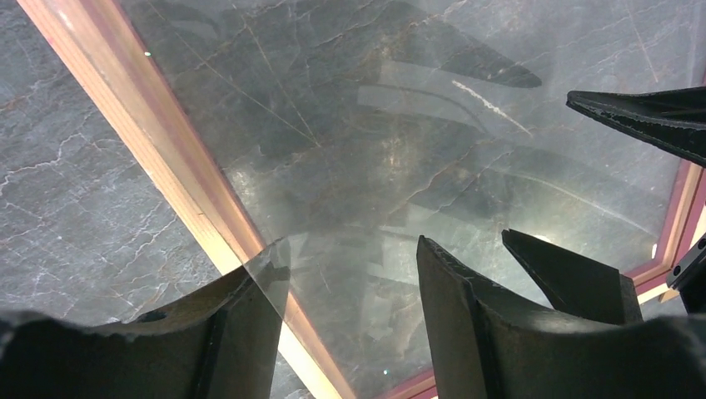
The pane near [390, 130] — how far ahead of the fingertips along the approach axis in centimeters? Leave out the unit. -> 6.5
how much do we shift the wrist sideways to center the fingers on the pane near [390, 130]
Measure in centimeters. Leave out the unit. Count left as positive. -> -1.9
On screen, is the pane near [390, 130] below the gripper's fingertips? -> no
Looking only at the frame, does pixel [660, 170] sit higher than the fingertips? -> yes
